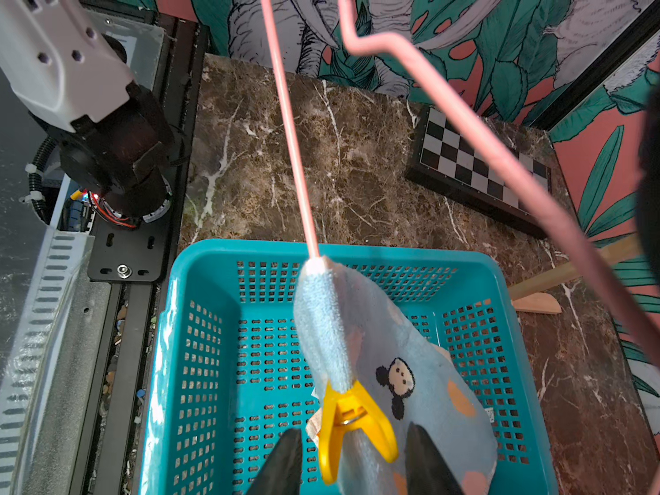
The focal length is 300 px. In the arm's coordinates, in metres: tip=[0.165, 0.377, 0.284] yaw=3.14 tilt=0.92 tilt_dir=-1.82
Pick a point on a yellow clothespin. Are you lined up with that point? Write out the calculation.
Yellow clothespin: pixel (352, 411)
Going straight down, the gripper lands at: (333, 437)
Error right in the image ≈ 0.007 m
Error up in the image ≈ 0.008 m
Image right, in the arm's axes = (cos(yaw), sin(yaw)) = (cos(3.14), sin(3.14)) = (-1.000, 0.002)
Image up, in the arm's axes = (-sin(yaw), cos(yaw)) = (-0.002, -1.000)
Move = error right · image right + error up · image up = 0.007 · (-1.000, 0.002) + 0.008 · (-0.002, -1.000) = (-0.007, -0.008) m
Target = tip + move = (0.165, 0.377) + (-0.007, -0.008) = (0.158, 0.369) m
Length of the move = √((-0.007)² + (-0.008)²) = 0.011 m
Lined up (within 0.02 m)? 0.011 < 0.02, so yes
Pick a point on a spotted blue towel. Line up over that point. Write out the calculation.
Spotted blue towel: pixel (340, 341)
Going straight down, the gripper lands at: (333, 437)
Error right in the image ≈ 0.002 m
Error up in the image ≈ 0.034 m
Image right, in the arm's axes = (cos(yaw), sin(yaw)) = (cos(3.14), sin(3.14)) = (-1.000, 0.002)
Image up, in the arm's axes = (-sin(yaw), cos(yaw)) = (-0.002, -1.000)
Move = error right · image right + error up · image up = 0.002 · (-1.000, 0.002) + 0.034 · (-0.002, -1.000) = (-0.002, -0.034) m
Target = tip + move = (0.165, 0.377) + (-0.002, -0.034) = (0.163, 0.343) m
Length of the move = √((-0.002)² + (-0.034)²) = 0.034 m
Lined up to begin with (within 0.02 m)? 0.034 ≥ 0.02, so no
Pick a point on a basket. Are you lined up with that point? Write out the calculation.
Basket: pixel (231, 381)
Going straight down, the gripper lands at: (333, 437)
Error right in the image ≈ -0.051 m
Error up in the image ≈ 0.037 m
Image right, in the arm's axes = (cos(yaw), sin(yaw)) = (cos(3.14), sin(3.14)) = (-1.000, 0.002)
Image up, in the arm's axes = (-sin(yaw), cos(yaw)) = (-0.002, -1.000)
Move = error right · image right + error up · image up = -0.051 · (-1.000, 0.002) + 0.037 · (-0.002, -1.000) = (0.051, -0.037) m
Target = tip + move = (0.165, 0.377) + (0.051, -0.037) = (0.216, 0.340) m
Length of the move = √(0.051² + (-0.037)²) = 0.063 m
Lined up (within 0.02 m)? 0.063 ≥ 0.02, so no
